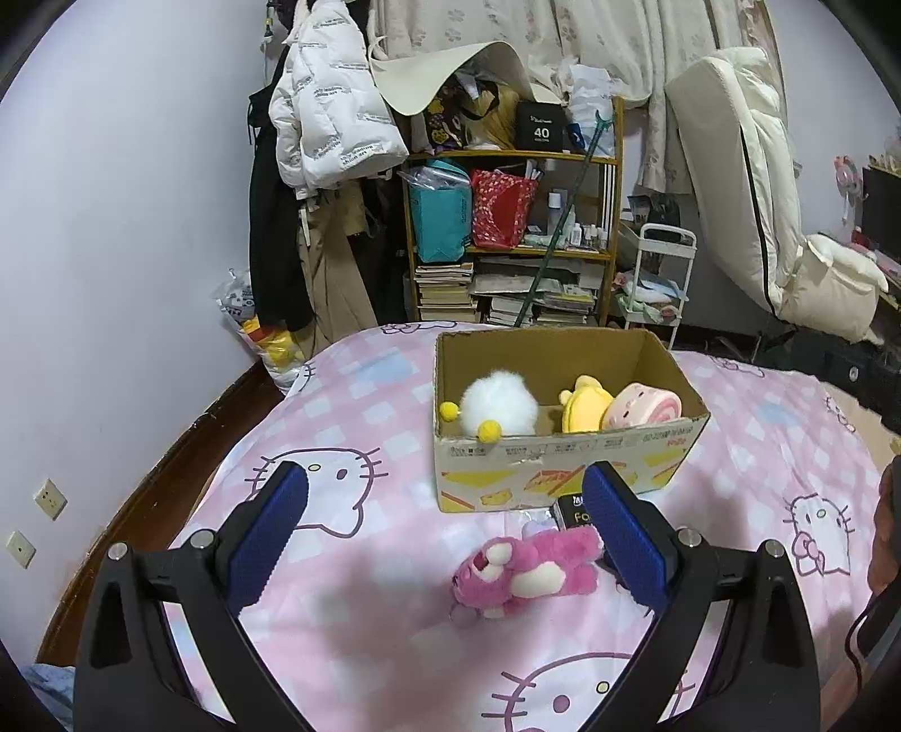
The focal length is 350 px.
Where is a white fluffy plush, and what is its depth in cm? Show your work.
Location: (499, 397)
Edges: (460, 404), (537, 402)
Apparent size = √((537 - 460)² + (404 - 402)²) = 77 px
Physical size ≈ 5.6 cm
Depth = focal length × physical size / apparent size = 350 × 5.6 / 77 = 25.5 cm
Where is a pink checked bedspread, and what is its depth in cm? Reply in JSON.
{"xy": [352, 626], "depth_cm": 21.2}
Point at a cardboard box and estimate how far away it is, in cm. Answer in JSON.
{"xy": [508, 473], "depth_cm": 26.2}
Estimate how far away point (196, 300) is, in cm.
89.6
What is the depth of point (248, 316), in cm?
98.5
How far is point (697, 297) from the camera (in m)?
1.228
